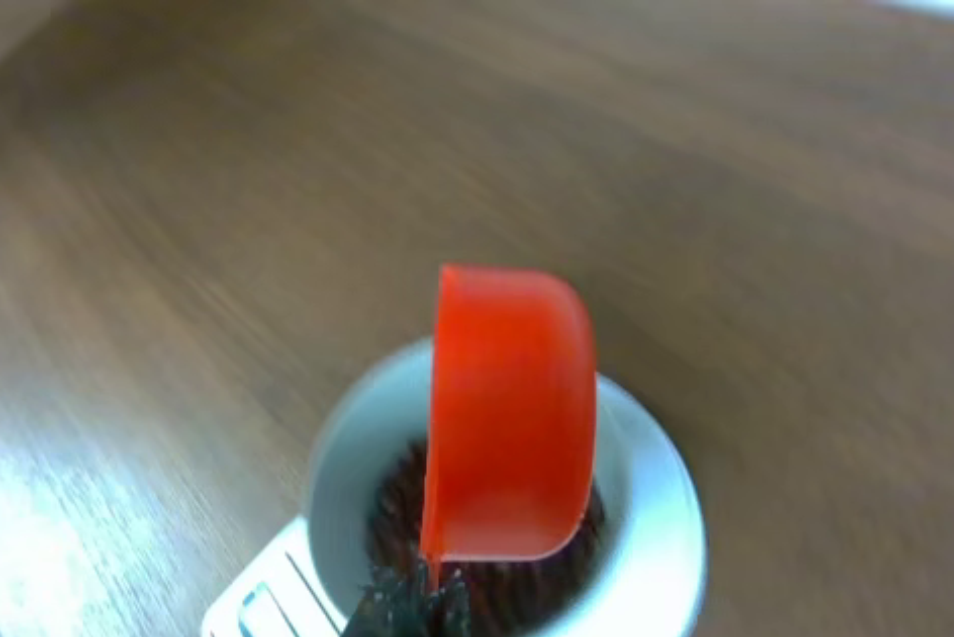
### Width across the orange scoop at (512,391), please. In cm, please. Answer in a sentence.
The orange scoop at (512,391) has a width of 2.8 cm.

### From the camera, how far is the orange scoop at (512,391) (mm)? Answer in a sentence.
The orange scoop at (512,391) sits 108 mm from the camera.

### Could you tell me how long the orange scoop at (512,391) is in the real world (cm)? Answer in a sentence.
The object referred to as the orange scoop at (512,391) is roughly 5.2 cm long.

